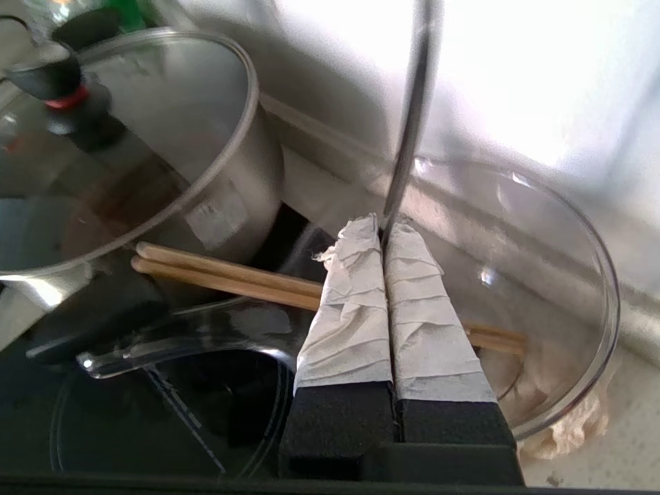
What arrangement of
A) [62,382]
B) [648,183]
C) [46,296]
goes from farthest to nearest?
1. [62,382]
2. [46,296]
3. [648,183]

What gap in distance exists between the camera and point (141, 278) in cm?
22.7

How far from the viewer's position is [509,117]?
0.25 meters

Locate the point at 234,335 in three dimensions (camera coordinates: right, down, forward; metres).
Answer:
(-0.050, 0.046, 0.234)

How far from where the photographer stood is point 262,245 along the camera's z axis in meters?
0.36

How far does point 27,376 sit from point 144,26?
0.37m

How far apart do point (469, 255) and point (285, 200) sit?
0.17m

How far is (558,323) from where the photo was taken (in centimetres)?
29.3

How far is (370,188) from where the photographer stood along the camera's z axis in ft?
1.25

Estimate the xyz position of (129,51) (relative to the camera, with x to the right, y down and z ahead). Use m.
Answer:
(-0.185, -0.182, 0.415)

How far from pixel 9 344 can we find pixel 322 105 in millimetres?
343

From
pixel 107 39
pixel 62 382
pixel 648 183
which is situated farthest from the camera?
pixel 107 39

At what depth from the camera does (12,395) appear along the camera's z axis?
359mm

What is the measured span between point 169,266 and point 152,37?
28.7cm

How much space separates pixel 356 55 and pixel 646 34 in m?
0.17

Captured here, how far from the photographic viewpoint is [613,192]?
0.768 feet

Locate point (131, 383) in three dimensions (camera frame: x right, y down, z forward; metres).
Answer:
(-0.152, 0.104, 0.341)

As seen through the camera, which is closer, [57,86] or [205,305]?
[205,305]

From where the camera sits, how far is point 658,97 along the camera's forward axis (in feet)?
0.61

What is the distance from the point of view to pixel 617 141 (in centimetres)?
21.4

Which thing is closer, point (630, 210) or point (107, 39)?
point (630, 210)

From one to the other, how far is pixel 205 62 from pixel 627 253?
33.8 centimetres
